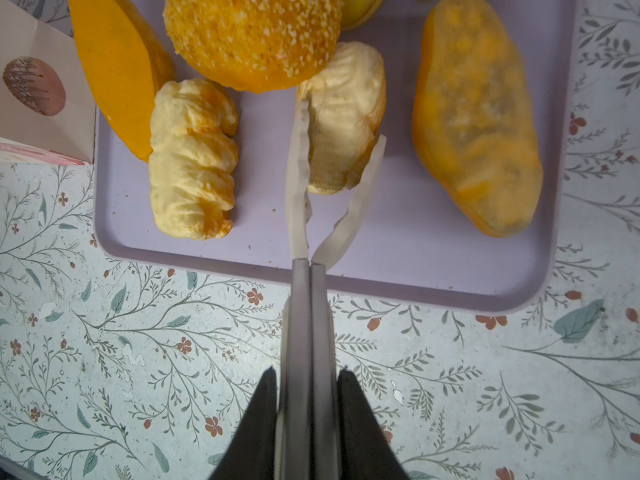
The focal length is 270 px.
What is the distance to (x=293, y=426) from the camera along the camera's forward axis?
7.1cm

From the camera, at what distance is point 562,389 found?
184mm

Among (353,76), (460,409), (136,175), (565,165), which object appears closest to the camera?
(353,76)

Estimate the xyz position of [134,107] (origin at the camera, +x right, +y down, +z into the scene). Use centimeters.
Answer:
(-14.9, -9.9, 20.7)

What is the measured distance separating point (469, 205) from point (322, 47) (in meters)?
0.117

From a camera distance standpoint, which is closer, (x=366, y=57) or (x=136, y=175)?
(x=366, y=57)

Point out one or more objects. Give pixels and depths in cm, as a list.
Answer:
- pale bun [344, 116]: 13.3 cm
- orange loaf [473, 124]: 15.2 cm

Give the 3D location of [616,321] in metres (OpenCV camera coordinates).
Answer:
(0.184, 0.047, 0.175)

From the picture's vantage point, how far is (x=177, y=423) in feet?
0.847

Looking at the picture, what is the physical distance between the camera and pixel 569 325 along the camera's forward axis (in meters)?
0.181

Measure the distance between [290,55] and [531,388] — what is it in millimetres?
241

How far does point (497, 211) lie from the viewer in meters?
0.159

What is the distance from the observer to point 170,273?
0.836ft

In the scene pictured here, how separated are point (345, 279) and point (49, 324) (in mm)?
346

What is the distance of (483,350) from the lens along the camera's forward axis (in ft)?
0.635

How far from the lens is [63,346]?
29.3cm

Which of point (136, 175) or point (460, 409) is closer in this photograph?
point (460, 409)

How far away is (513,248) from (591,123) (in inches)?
3.39
